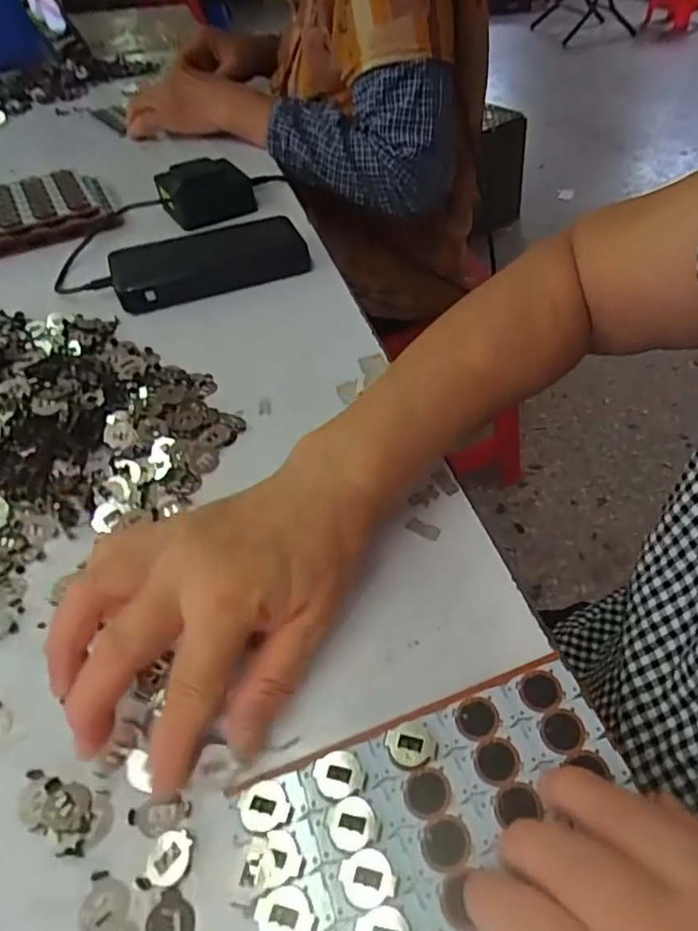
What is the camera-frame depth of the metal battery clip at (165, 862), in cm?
21.9
